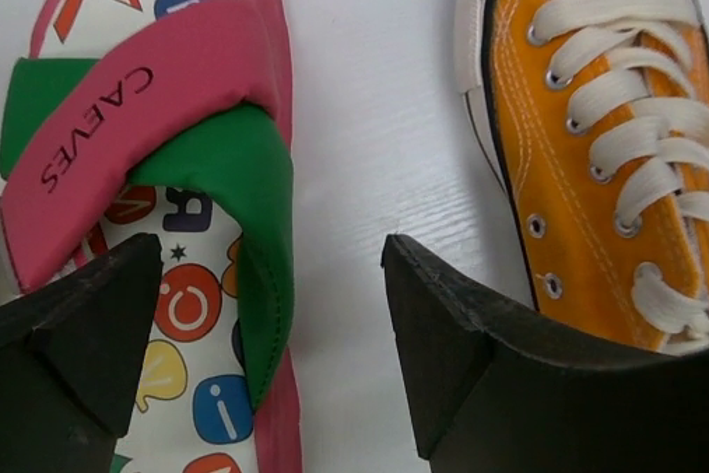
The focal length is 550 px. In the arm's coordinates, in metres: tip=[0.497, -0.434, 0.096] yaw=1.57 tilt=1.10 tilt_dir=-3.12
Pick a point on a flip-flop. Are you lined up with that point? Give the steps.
Flip-flop: pixel (146, 74)
Going straight down, the gripper lands at: (270, 243)
Offset right in the image ≈ -0.034 m
Offset up in the image ≈ 0.047 m
Image right, in the arm's axes = (cos(yaw), sin(yaw)) = (cos(1.57), sin(1.57)) = (0.001, 1.000)
Image up, in the arm's axes = (-sin(yaw), cos(yaw)) = (-1.000, 0.001)
Move = offset right × image right + offset up × image up = -0.034 × (0.001, 1.000) + 0.047 × (-1.000, 0.001) = (-0.047, -0.034) m
Goal = tip + move = (0.497, -0.434) + (-0.047, -0.034) = (0.450, -0.468) m
Distance to move = √((-0.047)² + (-0.034)²) = 0.058 m
Lined up (within 0.02 m)? 0.058 ≥ 0.02, so no
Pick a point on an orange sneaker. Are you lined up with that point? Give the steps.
Orange sneaker: pixel (585, 67)
Going straight down, the gripper lands at: (270, 243)
Offset right in the image ≈ 0.096 m
Offset up in the image ≈ 0.053 m
Image right, in the arm's axes = (cos(yaw), sin(yaw)) = (cos(1.57), sin(1.57)) = (0.001, 1.000)
Image up, in the arm's axes = (-sin(yaw), cos(yaw)) = (-1.000, 0.001)
Move = offset right × image right + offset up × image up = 0.096 × (0.001, 1.000) + 0.053 × (-1.000, 0.001) = (-0.053, 0.096) m
Goal = tip + move = (0.497, -0.434) + (-0.053, 0.096) = (0.444, -0.338) m
Distance to move = √((-0.053)² + 0.096²) = 0.110 m
Lined up (within 0.02 m)? 0.110 ≥ 0.02, so no
